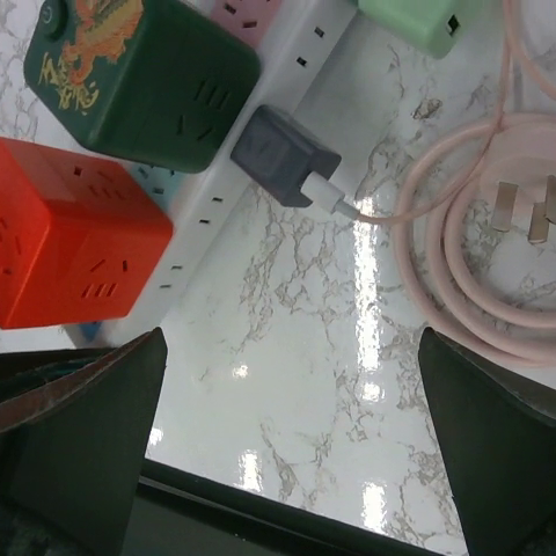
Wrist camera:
Prompt: Is the dark green cube plug at (x=148, y=83) within a radius of 50 millimeters around the gripper fingertips?
Response: No

